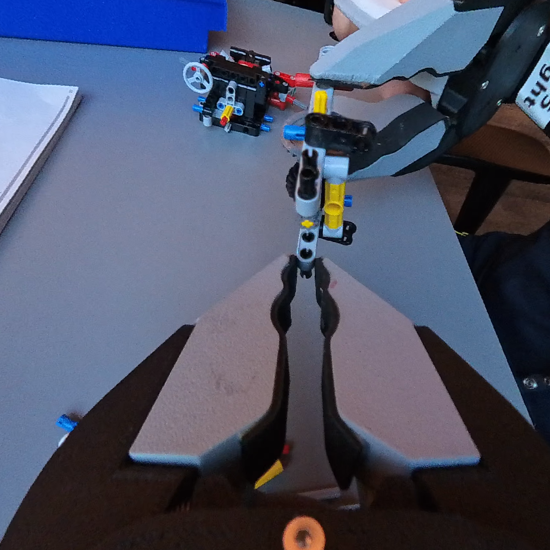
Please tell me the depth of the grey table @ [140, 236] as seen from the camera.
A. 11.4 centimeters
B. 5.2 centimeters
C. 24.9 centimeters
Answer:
C
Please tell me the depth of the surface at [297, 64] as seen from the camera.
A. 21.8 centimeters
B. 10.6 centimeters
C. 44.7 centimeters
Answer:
C
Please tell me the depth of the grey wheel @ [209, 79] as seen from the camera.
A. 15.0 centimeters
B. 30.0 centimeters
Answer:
B
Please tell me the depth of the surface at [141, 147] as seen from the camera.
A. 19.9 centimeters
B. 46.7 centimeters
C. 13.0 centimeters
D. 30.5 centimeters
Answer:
D
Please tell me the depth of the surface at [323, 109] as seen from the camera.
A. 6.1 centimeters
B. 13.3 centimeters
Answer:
B
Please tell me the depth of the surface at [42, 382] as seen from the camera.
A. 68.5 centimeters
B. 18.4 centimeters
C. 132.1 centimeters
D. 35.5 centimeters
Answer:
B
